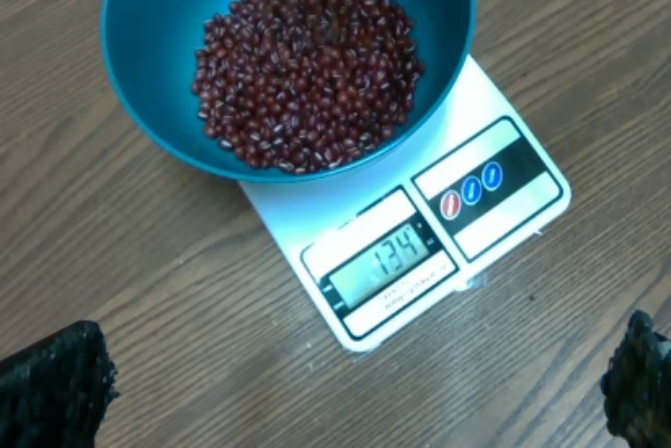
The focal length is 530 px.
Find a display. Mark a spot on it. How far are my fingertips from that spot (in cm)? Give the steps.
Where the fingertips would meet: pixel (364, 353), depth ≈ 9.5 cm
Display: pixel (397, 252), depth ≈ 29.0 cm
Forward = object depth − fingertip depth = 29.0 − 9.5 = 19.5 cm
Right of the fingertips ≈ 1.6 cm
Down from the fingertips ≈ 1.4 cm
Total distance = √(forward² + right² + down²) = √(19.5² + 1.6² + 1.4²) = 19.6 cm
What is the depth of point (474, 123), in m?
0.303
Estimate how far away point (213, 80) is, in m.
0.287
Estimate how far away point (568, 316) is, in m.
0.292
